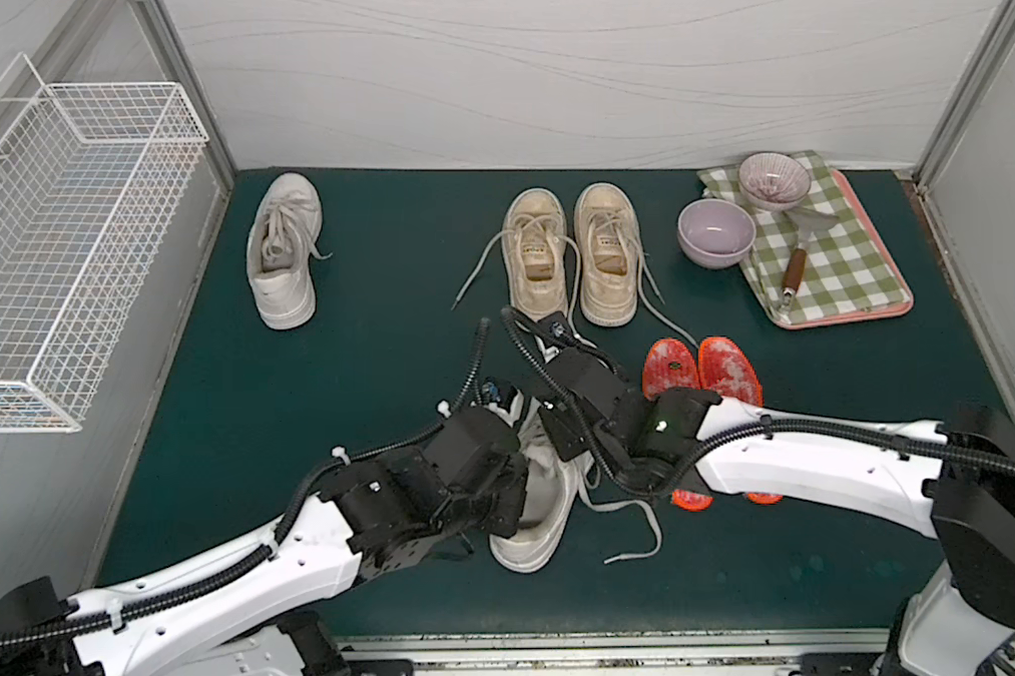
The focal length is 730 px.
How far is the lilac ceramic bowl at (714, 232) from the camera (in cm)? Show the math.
Physical span ≈ 12.5 cm
Endpoints: (672, 232), (756, 232)
Span in the image = 756 − 672 = 84 px
Depth = focal length × physical span ÷ span in the image = 730 × 12.5 ÷ 84 = 108.6 cm
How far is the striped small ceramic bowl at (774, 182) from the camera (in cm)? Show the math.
Physical span ≈ 11.7 cm
Endpoints: (737, 182), (812, 182)
Span in the image = 812 − 737 = 75 px
Depth = focal length × physical span ÷ span in the image = 730 × 11.7 ÷ 75 = 113.9 cm
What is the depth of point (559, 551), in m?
0.843
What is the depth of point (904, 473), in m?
0.480
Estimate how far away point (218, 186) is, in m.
1.244
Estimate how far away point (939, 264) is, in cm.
112.4
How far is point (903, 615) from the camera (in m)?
0.679
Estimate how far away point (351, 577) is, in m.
0.543
